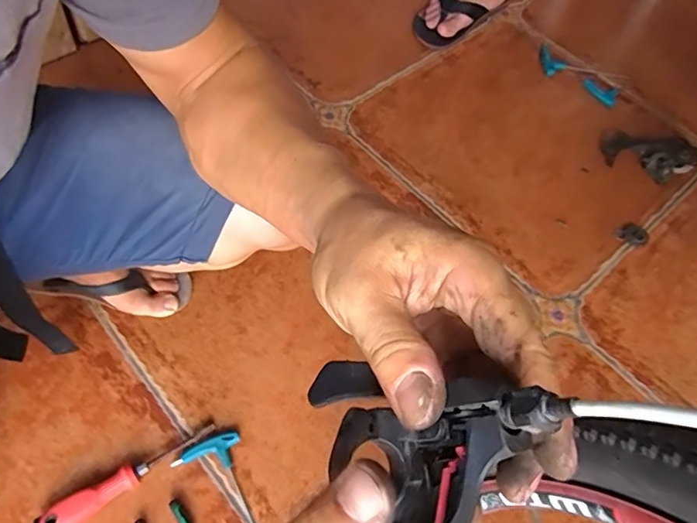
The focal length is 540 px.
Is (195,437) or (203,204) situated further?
(195,437)

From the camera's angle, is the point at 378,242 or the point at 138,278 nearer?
the point at 378,242

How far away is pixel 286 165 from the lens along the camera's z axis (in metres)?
0.290

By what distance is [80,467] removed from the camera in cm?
60.6

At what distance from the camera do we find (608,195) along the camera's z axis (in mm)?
889

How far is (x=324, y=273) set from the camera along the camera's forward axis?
22.8 cm

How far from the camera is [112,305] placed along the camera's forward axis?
68.1cm

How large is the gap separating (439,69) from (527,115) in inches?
7.24

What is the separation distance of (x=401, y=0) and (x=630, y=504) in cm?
103.9

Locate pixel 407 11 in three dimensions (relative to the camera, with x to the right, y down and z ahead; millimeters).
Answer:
(114, -491, 1063)

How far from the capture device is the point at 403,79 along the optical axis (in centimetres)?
96.7

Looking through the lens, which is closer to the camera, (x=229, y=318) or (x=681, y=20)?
(x=229, y=318)

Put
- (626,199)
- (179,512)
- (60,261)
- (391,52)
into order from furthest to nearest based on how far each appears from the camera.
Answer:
(391,52) → (626,199) → (179,512) → (60,261)

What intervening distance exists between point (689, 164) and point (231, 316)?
2.511 ft

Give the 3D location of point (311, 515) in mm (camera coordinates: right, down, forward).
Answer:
(-12, 79, 167)

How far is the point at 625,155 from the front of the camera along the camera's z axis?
93.2 centimetres

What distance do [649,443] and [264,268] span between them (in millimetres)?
570

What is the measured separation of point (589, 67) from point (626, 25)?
221 millimetres

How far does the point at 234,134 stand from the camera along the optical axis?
0.326m

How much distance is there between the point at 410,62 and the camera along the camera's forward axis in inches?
39.21

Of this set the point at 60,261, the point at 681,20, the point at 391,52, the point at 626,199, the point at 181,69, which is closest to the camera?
the point at 181,69

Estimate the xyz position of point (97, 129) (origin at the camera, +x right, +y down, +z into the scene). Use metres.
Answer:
(-0.202, -0.106, 0.418)

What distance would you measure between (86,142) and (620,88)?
3.183 ft
